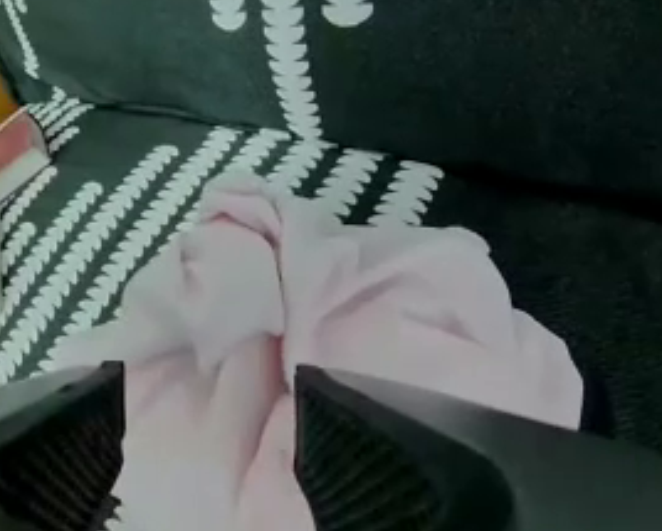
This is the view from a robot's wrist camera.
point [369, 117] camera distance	37.7 centimetres
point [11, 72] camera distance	60.0 centimetres
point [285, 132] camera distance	45.9 centimetres
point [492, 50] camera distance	27.5 centimetres
